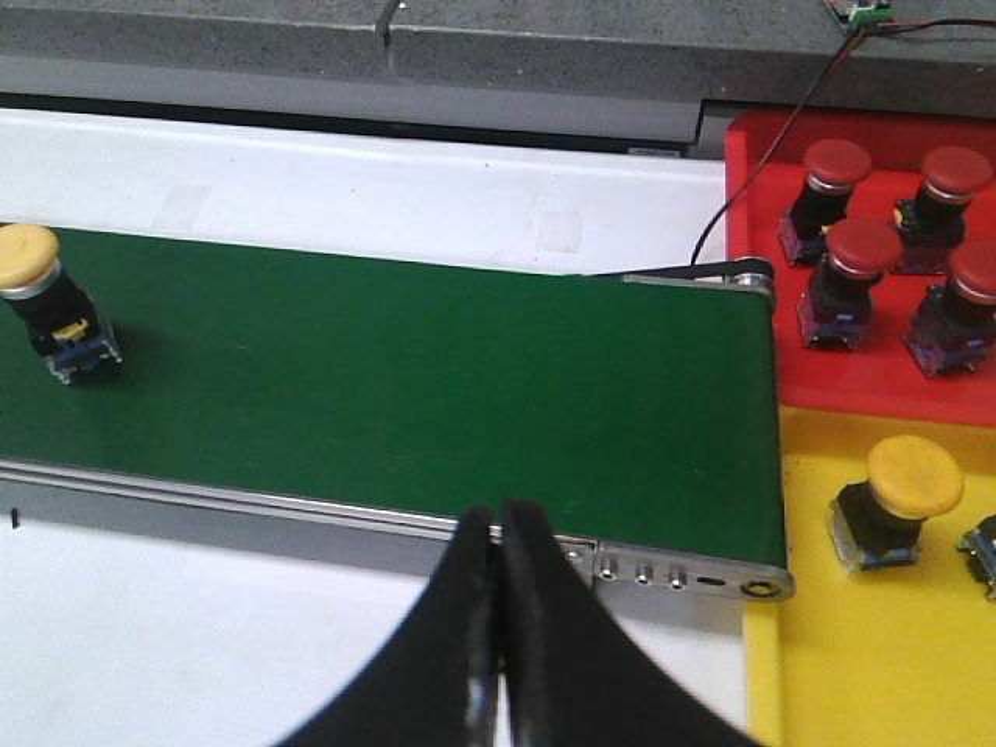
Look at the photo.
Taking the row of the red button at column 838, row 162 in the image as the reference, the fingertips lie below it.
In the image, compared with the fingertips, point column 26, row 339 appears higher.
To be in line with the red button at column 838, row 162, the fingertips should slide 19 centimetres right.
